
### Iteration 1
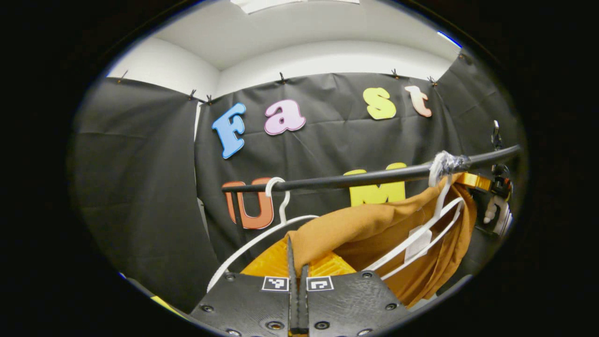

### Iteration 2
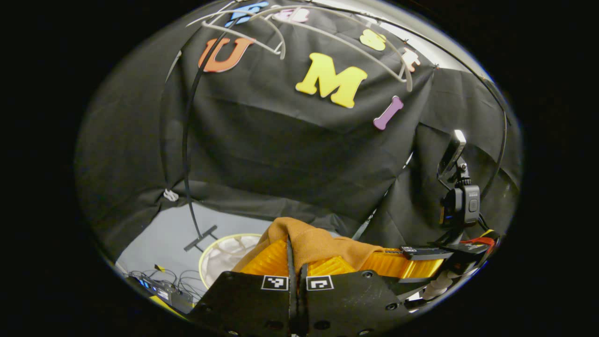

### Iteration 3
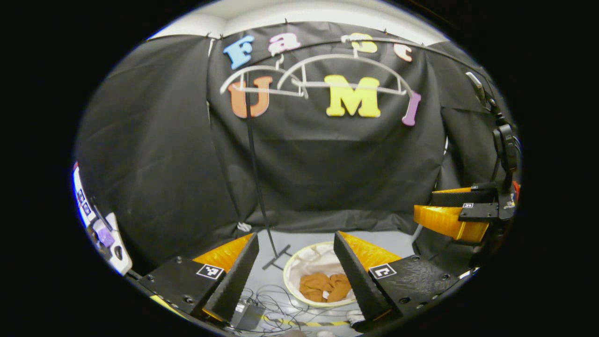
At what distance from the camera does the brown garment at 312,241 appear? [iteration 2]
11.4 cm or so.
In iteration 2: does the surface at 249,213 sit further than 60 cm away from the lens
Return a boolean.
true
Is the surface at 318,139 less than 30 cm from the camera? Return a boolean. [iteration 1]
false
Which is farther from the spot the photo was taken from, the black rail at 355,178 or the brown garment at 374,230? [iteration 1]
Probably the black rail.
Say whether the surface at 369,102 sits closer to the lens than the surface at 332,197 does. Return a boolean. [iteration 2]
true
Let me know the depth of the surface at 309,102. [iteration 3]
Roughly 73.7 cm from the viewpoint.
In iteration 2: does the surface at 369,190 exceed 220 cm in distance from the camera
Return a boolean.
false
